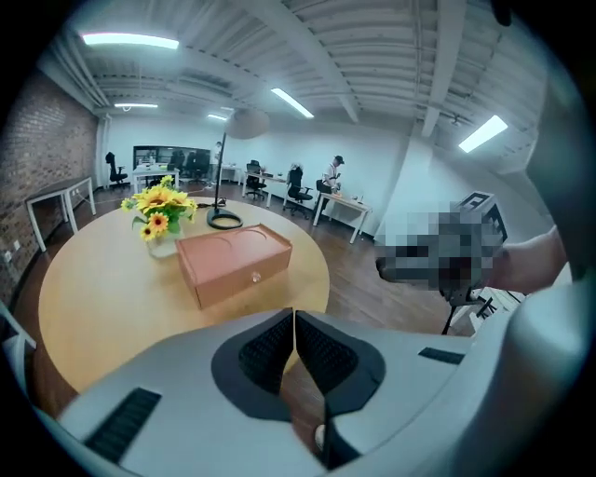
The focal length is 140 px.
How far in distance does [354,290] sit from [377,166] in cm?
332.7

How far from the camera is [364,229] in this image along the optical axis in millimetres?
3545

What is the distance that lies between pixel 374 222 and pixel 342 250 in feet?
5.546

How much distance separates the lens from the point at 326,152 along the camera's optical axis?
12.632ft

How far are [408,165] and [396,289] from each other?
3005 millimetres

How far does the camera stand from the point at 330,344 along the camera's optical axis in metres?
0.064

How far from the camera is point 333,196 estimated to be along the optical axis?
3.241 meters

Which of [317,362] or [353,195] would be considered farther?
[353,195]

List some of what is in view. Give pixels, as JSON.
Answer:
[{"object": "closed box", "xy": [233, 261]}]

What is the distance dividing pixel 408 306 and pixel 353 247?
4.683 feet

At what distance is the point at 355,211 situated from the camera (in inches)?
139.72

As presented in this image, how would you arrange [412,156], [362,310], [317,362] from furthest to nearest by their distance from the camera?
[412,156], [362,310], [317,362]

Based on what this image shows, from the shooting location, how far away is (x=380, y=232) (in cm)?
317.4

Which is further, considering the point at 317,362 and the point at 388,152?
the point at 388,152

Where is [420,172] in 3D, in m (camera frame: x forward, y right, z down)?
(2.581, 2.904, -1.534)

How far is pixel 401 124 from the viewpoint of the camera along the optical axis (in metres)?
2.697

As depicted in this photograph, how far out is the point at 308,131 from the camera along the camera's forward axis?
158.65 inches

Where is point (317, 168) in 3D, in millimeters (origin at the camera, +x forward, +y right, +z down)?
(4041, 546, -2103)
